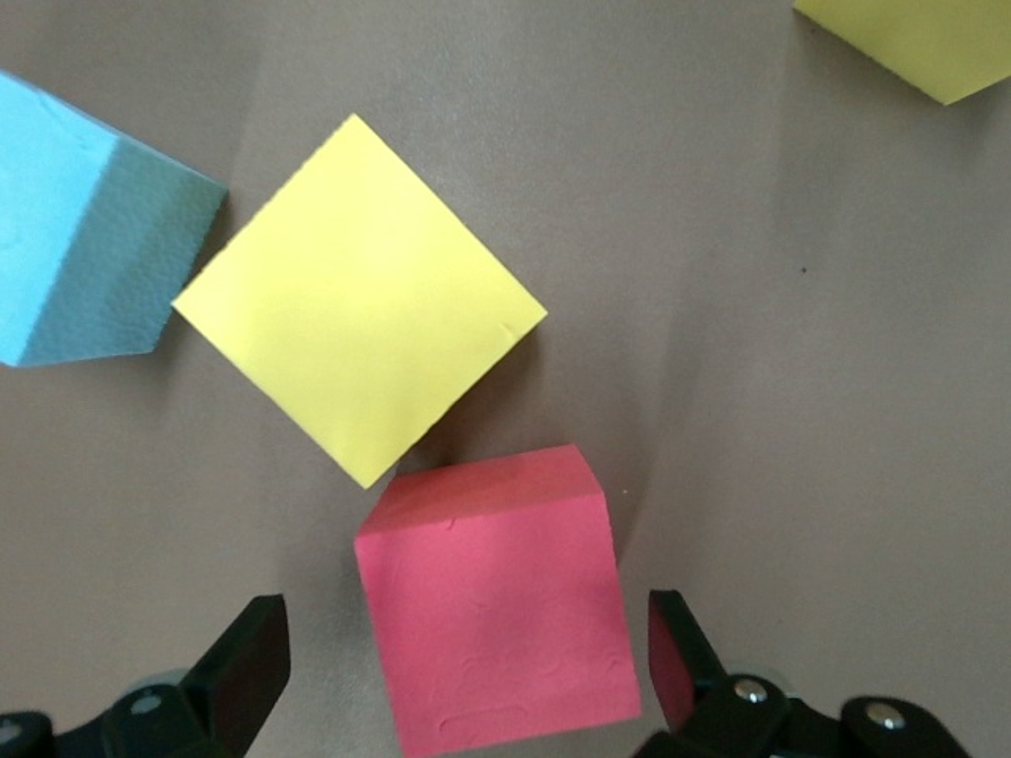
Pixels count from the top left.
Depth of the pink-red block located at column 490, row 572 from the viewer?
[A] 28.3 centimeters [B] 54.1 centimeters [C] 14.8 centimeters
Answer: [C] 14.8 centimeters
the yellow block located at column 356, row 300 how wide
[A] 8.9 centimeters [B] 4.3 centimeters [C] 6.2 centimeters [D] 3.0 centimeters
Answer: [C] 6.2 centimeters
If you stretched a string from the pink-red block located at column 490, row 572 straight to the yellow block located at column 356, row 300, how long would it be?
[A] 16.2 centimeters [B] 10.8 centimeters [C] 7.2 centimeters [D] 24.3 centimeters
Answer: [C] 7.2 centimeters
